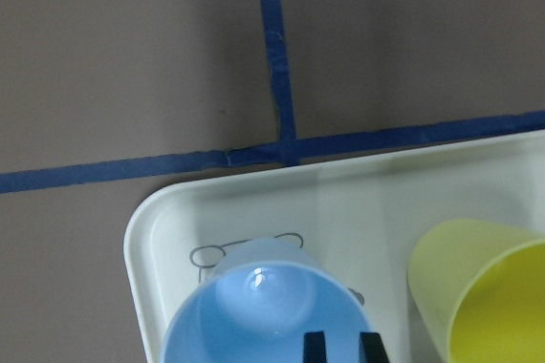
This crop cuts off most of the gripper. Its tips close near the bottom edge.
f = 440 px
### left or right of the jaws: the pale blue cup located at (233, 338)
left

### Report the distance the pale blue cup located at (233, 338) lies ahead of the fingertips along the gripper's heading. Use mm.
53 millimetres

